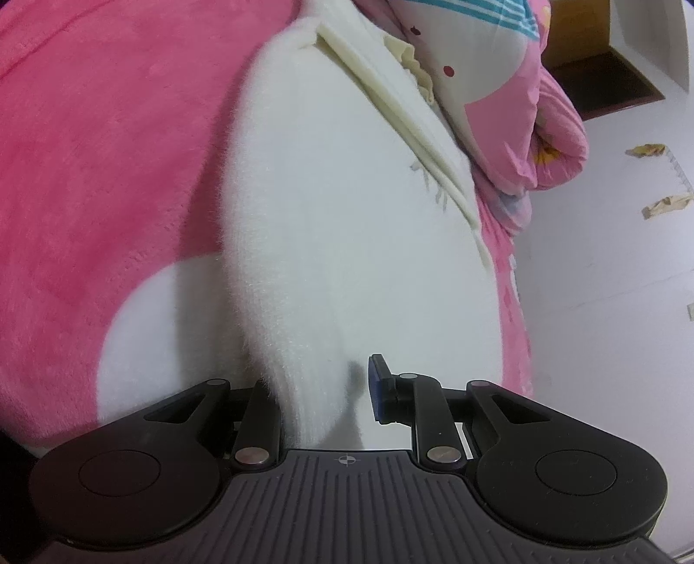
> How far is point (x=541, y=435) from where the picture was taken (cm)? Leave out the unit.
6.2
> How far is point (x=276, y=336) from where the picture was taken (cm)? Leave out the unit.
10.6
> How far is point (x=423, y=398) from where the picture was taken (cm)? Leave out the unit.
8.9
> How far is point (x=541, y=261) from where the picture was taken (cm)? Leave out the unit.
152.8
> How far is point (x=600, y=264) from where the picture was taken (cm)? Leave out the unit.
130.8
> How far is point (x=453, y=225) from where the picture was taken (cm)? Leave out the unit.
39.0
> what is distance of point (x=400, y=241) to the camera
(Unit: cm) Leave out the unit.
24.6
